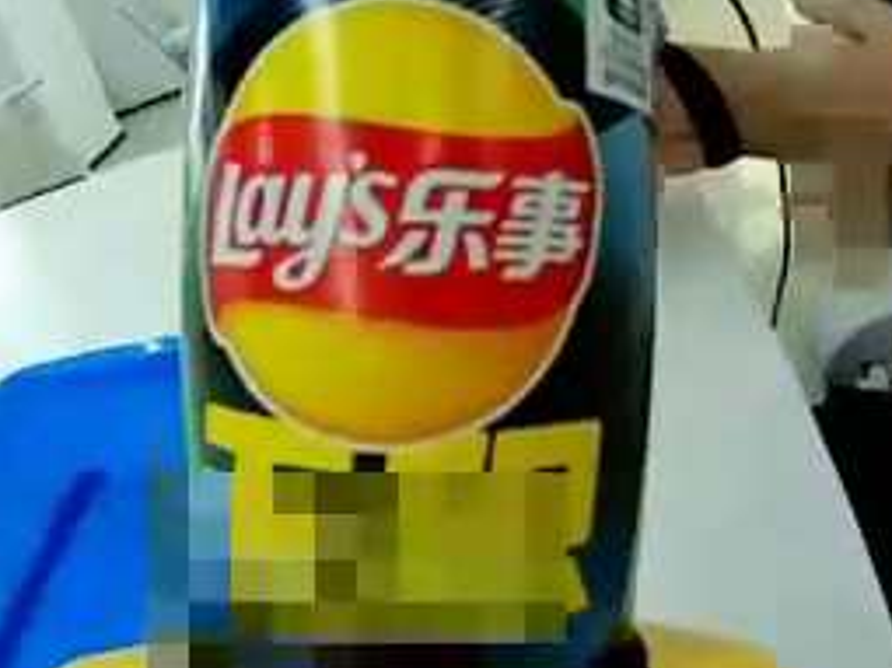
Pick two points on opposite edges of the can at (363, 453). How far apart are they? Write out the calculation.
True span ≈ 5.1 cm
Opposite edges: (194, 452), (641, 457)
Span in the image = √((641 − 194)² + (457 − 452)²) = 447 px
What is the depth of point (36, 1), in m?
3.701
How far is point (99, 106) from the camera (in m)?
4.177
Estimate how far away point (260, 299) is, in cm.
7.4
